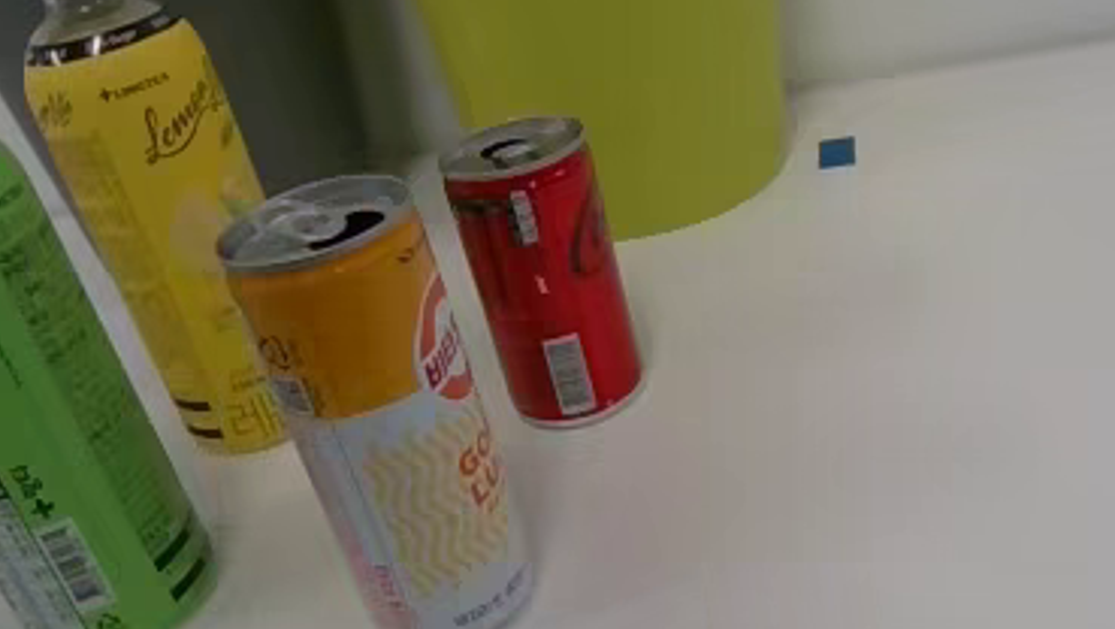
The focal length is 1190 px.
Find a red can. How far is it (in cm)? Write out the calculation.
Position in the image: (533, 231)
Endpoints: (505, 126), (589, 419)
Apparent size = sqrt((589 - 505)^2 + (419 - 126)^2) = 305 px
True size ≈ 11.1 cm
Distance from the camera = focal length * true size / apparent size = 1190 * 11.1 / 305 = 43.3 cm
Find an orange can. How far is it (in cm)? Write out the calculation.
Position in the image: (349, 312)
Endpoints: (301, 447), (472, 379)
Apparent size = sqrt((472 - 301)^2 + (447 - 379)^2) = 184 px
True size ≈ 4.9 cm
Distance from the camera = focal length * true size / apparent size = 1190 * 4.9 / 184 = 31.7 cm
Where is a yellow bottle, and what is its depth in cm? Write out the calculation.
Position in the image: (137, 116)
Endpoints: (79, 210), (239, 140)
Apparent size = sqrt((239 - 79)^2 + (210 - 140)^2) = 175 px
True size ≈ 6.2 cm
Distance from the camera = focal length * true size / apparent size = 1190 * 6.2 / 175 = 42.2 cm
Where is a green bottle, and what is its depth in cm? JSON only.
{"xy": [34, 433], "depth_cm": 34.0}
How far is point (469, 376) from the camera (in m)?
0.333
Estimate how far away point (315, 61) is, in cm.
59.5
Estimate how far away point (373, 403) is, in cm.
30.7
